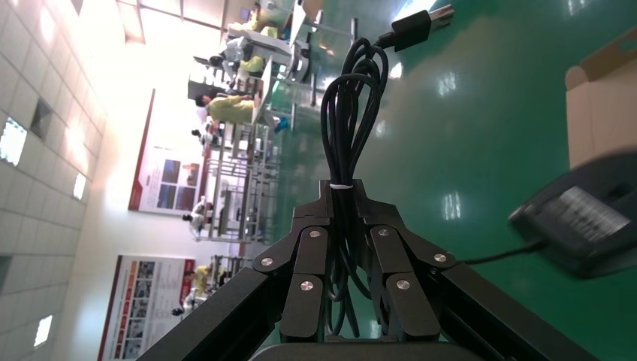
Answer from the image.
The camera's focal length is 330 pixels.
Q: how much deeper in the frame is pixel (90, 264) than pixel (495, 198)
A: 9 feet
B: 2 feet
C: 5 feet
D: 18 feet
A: D
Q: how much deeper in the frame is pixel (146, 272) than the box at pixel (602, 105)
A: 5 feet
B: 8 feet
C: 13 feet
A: C
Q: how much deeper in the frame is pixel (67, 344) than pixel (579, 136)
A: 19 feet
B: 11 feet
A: A
